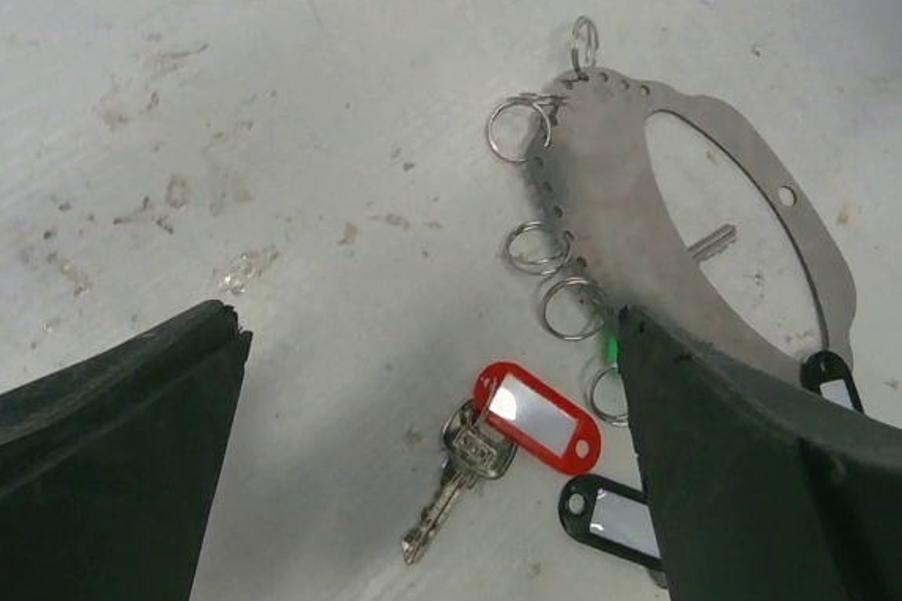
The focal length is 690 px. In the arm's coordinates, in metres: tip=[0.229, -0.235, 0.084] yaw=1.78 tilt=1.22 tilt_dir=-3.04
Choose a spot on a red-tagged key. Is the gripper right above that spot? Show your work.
Red-tagged key: at (533, 417)
Spot straight below the gripper: (366, 360)
Error right in the image ≈ 0.056 m
Error up in the image ≈ -0.016 m
Image right, in the arm's axes = (cos(yaw), sin(yaw)) = (cos(1.78), sin(1.78)) = (-0.208, 0.978)
Image up, in the arm's axes = (-sin(yaw), cos(yaw)) = (-0.978, -0.208)
Move = error right · image right + error up · image up = 0.056 · (-0.208, 0.978) + (-0.016) · (-0.978, -0.208) = (0.004, 0.058) m
Target = tip + move = (0.229, -0.235) + (0.004, 0.058) = (0.233, -0.177) m
Distance to move = √(0.004² + 0.058²) = 0.058 m
Lined up (within 0.02 m)? 0.058 ≥ 0.02, so no
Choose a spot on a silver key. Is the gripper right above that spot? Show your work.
Silver key: at (478, 458)
Spot straight below the gripper: (366, 360)
Error right in the image ≈ 0.037 m
Error up in the image ≈ -0.029 m
Image right, in the arm's axes = (cos(yaw), sin(yaw)) = (cos(1.78), sin(1.78)) = (-0.208, 0.978)
Image up, in the arm's axes = (-sin(yaw), cos(yaw)) = (-0.978, -0.208)
Move = error right · image right + error up · image up = 0.037 · (-0.208, 0.978) + (-0.029) · (-0.978, -0.208) = (0.021, 0.042) m
Target = tip + move = (0.229, -0.235) + (0.021, 0.042) = (0.250, -0.193) m
Distance to move = √(0.021² + 0.042²) = 0.047 m
Lined up (within 0.02 m)? 0.047 ≥ 0.02, so no
